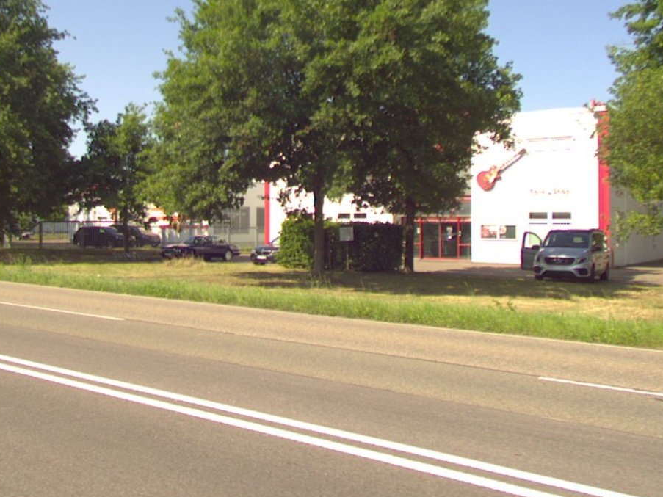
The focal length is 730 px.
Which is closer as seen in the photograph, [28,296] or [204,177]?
[28,296]

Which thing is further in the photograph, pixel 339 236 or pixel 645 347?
pixel 339 236

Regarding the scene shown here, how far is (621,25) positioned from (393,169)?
335 inches

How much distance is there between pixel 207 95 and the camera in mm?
18959

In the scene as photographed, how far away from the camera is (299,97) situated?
2114cm

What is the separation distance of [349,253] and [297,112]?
10.5 m

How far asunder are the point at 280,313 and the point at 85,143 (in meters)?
28.5

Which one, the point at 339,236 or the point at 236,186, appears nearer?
the point at 236,186

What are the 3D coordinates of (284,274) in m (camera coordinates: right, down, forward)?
(-1.83, 0.97, 28.04)

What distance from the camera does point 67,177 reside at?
118 ft

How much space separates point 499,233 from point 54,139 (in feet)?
78.1

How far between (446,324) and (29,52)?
98.0ft

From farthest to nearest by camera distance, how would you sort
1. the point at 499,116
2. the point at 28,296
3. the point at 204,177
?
the point at 499,116 → the point at 204,177 → the point at 28,296

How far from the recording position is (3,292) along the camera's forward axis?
15173 millimetres

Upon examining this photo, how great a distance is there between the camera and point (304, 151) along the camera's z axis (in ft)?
81.0

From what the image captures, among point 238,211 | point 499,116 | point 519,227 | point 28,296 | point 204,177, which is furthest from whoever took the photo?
point 519,227

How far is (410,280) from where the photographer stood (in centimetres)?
2723

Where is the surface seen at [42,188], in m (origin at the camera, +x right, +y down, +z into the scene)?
(-13.82, -2.76, 33.43)

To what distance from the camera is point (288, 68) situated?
19.2 m

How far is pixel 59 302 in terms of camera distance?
13.2 meters

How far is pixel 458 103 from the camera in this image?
1949 cm

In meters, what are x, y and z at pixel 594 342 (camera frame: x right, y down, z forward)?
(3.38, 1.17, 10.41)

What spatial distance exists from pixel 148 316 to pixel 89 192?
26.5 m
